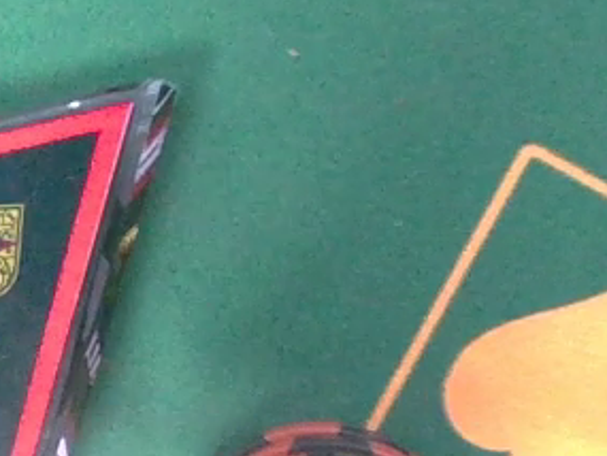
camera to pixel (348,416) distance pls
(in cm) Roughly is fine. 11 cm.
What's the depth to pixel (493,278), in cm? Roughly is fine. 11 cm.
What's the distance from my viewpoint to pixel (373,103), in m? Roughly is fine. 0.11 m.
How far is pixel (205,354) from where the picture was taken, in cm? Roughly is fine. 11 cm.
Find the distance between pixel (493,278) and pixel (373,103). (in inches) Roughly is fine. 1 in.
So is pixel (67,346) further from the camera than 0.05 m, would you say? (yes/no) Yes.
